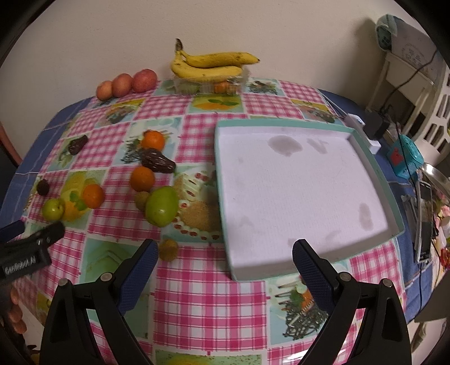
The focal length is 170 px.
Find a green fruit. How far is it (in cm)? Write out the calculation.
Location: (161, 207)
Opposite edges: (161, 187), (161, 227)
Apparent size = 227 - 187 = 40 px
Real size: about 4.7 cm
Depth = focal length * real size / apparent size = 170 * 4.7 / 40 = 20.0 cm
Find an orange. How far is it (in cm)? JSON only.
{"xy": [143, 176], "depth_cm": 21.3}
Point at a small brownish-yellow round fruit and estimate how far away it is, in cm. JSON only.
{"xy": [168, 248], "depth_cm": 17.3}
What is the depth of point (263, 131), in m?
0.285
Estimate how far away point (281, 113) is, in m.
0.326
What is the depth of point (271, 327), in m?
0.141
